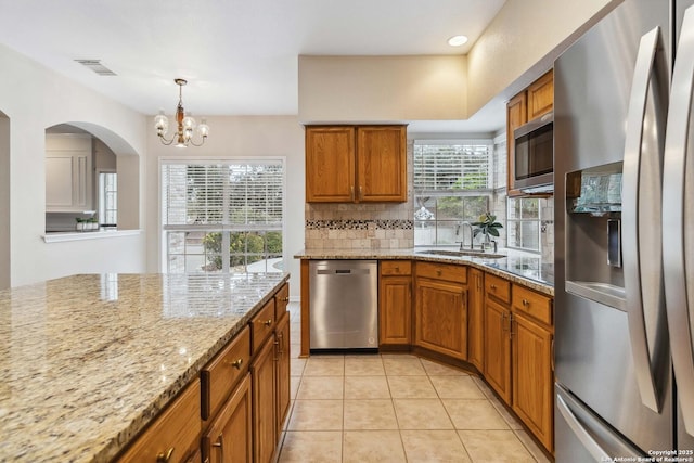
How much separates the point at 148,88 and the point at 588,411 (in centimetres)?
499

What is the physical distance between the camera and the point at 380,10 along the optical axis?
9.09ft

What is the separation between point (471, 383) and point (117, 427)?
2.67 m

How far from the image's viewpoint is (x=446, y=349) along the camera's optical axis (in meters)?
3.08

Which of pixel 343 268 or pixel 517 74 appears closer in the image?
pixel 517 74

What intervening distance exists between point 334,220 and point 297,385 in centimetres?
182

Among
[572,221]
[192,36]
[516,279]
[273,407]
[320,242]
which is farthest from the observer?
[320,242]

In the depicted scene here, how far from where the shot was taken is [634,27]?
94cm

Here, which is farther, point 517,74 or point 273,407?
point 517,74

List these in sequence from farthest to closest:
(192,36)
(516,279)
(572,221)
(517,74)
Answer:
(192,36) > (517,74) > (516,279) > (572,221)

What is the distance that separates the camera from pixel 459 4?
2.70 m

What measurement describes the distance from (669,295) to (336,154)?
314cm

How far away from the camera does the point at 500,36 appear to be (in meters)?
2.76

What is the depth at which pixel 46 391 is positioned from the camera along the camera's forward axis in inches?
26.8

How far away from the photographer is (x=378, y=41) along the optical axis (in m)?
3.28

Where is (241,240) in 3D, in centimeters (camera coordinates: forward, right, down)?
(555, -158, 13)

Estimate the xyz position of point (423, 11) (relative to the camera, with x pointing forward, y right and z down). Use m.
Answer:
(2.79, 0.57, -1.65)

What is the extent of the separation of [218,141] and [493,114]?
12.7 feet

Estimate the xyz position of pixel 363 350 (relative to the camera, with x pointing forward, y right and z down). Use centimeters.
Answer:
(343, 16, 110)

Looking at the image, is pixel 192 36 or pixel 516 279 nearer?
pixel 516 279

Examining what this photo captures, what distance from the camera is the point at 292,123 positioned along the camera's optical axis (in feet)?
18.0

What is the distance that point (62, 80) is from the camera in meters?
4.00

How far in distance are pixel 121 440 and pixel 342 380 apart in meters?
2.45
